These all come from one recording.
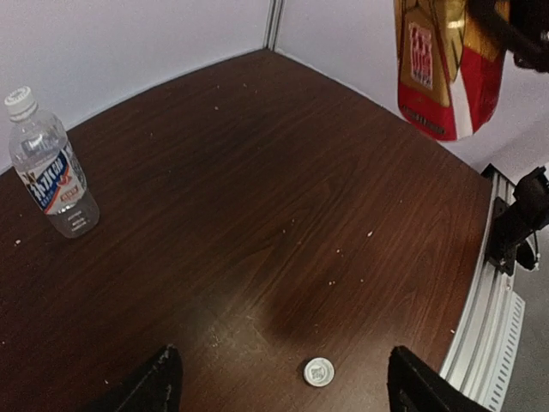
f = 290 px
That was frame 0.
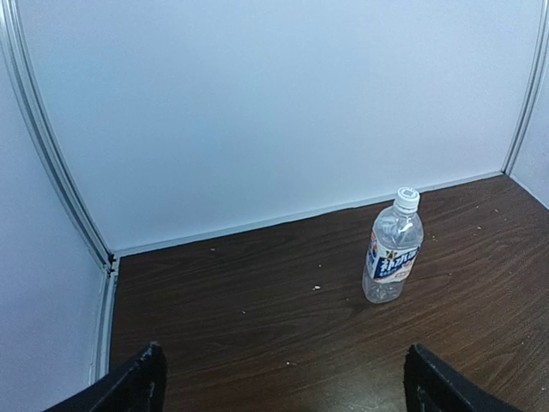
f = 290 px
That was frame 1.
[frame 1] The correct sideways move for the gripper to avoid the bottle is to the left.
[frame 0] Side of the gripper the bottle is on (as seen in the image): left
